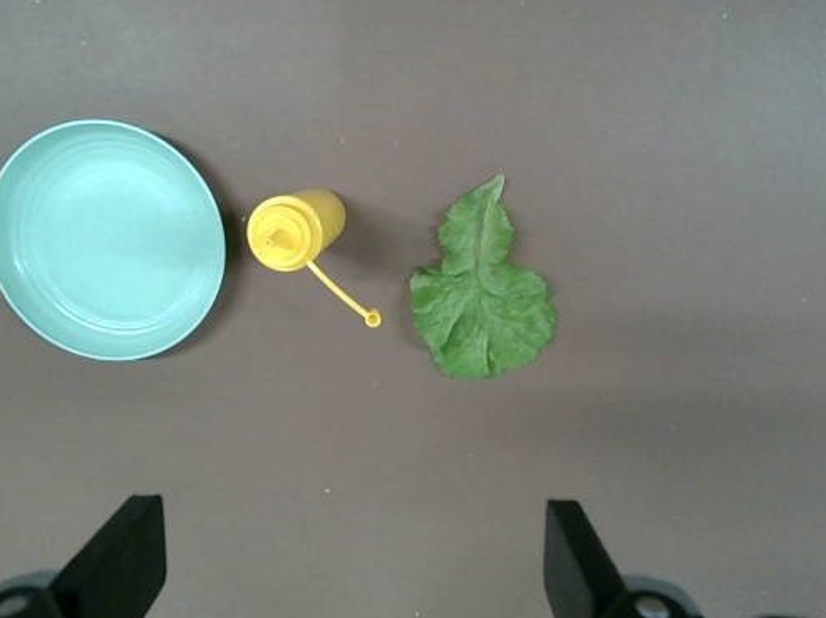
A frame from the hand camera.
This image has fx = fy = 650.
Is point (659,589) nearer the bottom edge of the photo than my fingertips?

yes

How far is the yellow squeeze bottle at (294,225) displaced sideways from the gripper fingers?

54 millimetres to the left

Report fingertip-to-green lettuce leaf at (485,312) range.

390 millimetres

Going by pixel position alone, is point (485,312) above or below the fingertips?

above

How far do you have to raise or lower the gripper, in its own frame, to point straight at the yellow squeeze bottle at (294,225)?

64 millimetres up

